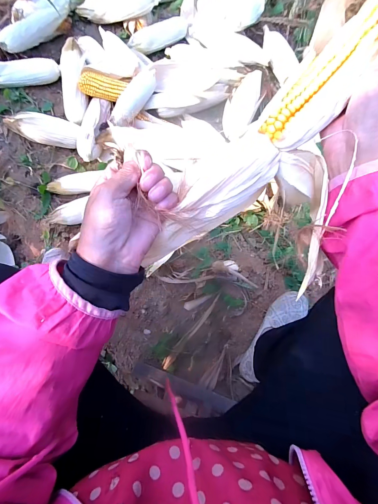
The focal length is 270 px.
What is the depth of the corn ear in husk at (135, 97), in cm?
68.9
